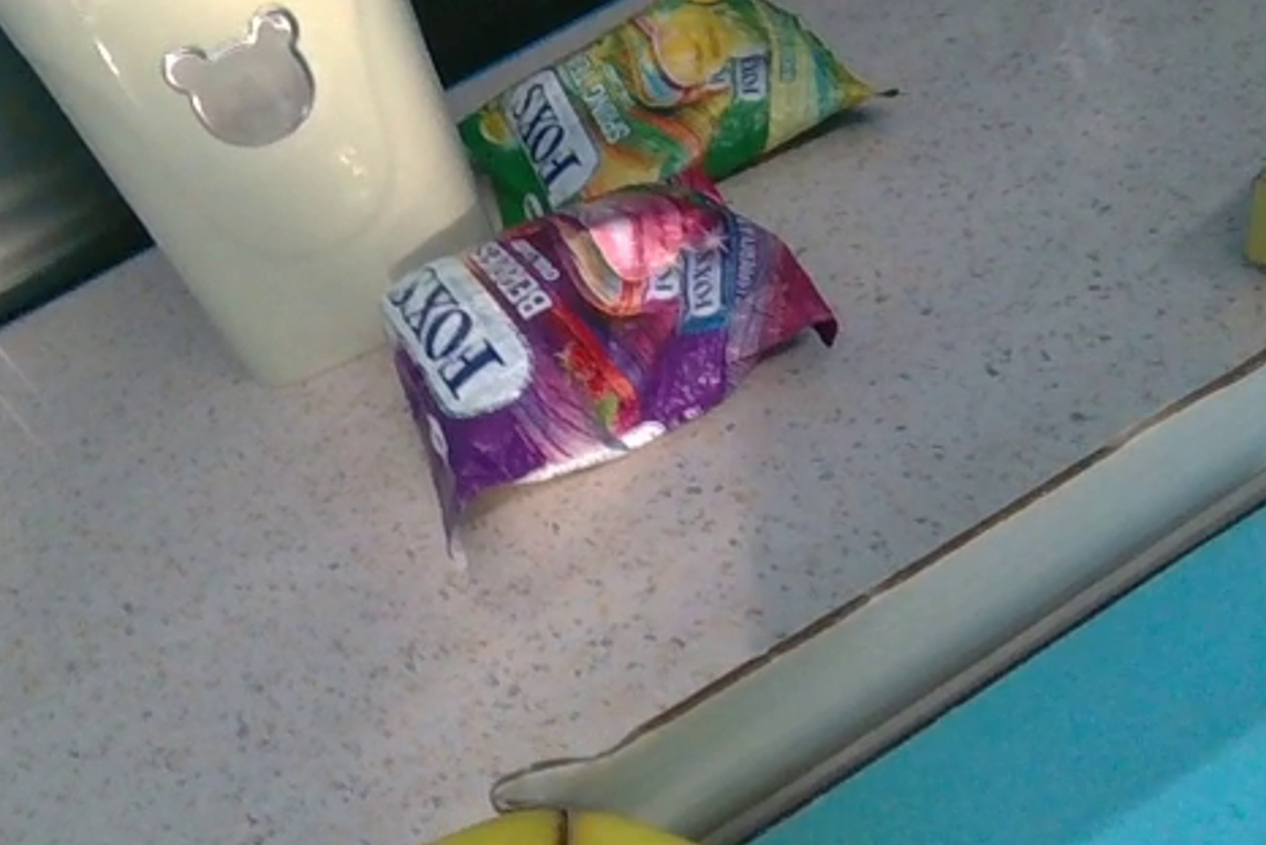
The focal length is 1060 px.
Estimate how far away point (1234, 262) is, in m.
0.323
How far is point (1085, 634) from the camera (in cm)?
10.4
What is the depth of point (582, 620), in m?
0.305
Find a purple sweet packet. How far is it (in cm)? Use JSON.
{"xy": [561, 343], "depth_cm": 33.7}
